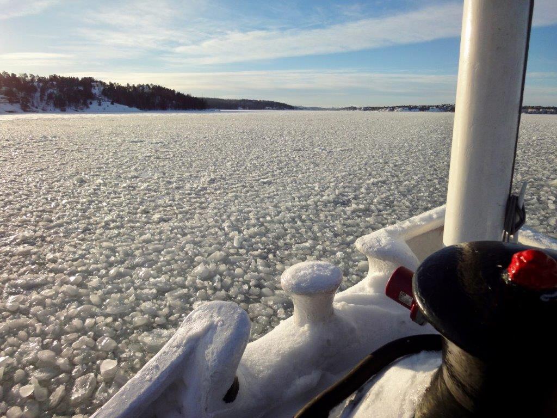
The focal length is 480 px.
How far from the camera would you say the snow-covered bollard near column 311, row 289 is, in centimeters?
About 192.9 centimeters
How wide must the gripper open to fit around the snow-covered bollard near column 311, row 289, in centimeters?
About 25.0 centimeters
